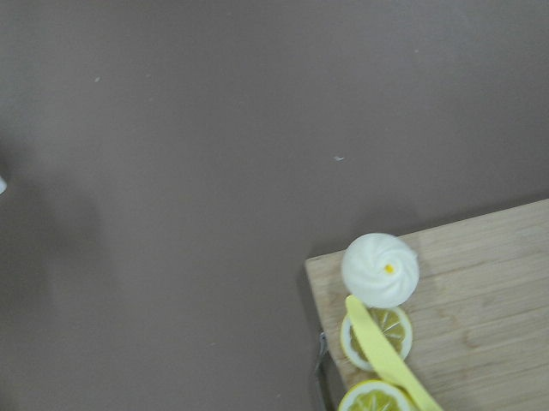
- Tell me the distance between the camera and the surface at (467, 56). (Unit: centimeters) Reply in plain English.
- 37.8 cm.
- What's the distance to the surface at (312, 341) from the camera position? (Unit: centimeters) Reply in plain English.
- That's 34.0 cm.
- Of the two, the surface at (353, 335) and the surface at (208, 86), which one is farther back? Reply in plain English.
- Farther: the surface at (208, 86)
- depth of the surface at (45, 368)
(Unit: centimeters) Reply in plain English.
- The surface at (45, 368) sits about 33.4 cm away.
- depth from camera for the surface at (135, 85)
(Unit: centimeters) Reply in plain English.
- About 36.8 cm.
